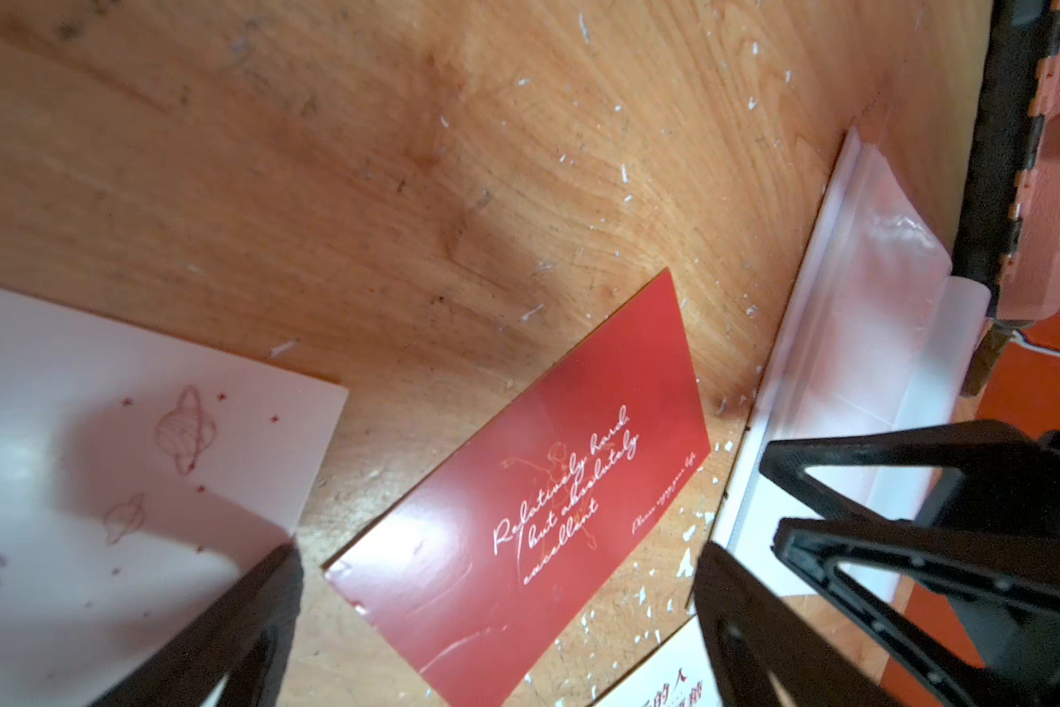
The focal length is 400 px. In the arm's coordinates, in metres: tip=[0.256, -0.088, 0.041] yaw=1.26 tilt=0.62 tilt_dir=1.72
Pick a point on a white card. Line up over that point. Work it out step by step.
White card: pixel (122, 452)
Where the gripper would land: (450, 510)
Error right in the picture ≈ -0.066 m
Error up in the picture ≈ 0.035 m
Picture right, in the arm's axes = (cos(yaw), sin(yaw)) = (cos(1.26), sin(1.26)) = (0.306, 0.952)
Picture up, in the arm's axes = (-sin(yaw), cos(yaw)) = (-0.952, 0.306)
Move = error right × picture right + error up × picture up = -0.066 × (0.306, 0.952) + 0.035 × (-0.952, 0.306) = (-0.054, -0.052) m
New position = tip + move = (0.256, -0.088) + (-0.054, -0.052) = (0.202, -0.140) m
Length of the move = √((-0.054)² + (-0.052)²) = 0.075 m
Lined up before the move (within 0.02 m)? 0.075 ≥ 0.02, so no
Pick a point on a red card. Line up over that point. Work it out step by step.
Red card: pixel (491, 554)
Where the gripper would land: (450, 510)
Error right in the picture ≈ 0.014 m
Error up in the picture ≈ -0.020 m
Picture right, in the arm's axes = (cos(yaw), sin(yaw)) = (cos(1.26), sin(1.26)) = (0.306, 0.952)
Picture up, in the arm's axes = (-sin(yaw), cos(yaw)) = (-0.952, 0.306)
Move = error right × picture right + error up × picture up = 0.014 × (0.306, 0.952) + (-0.020) × (-0.952, 0.306) = (0.023, 0.007) m
New position = tip + move = (0.256, -0.088) + (0.023, 0.007) = (0.279, -0.081) m
Length of the move = √(0.023² + 0.007²) = 0.024 m
Lined up before the move (within 0.02 m)? 0.024 ≥ 0.02, so no
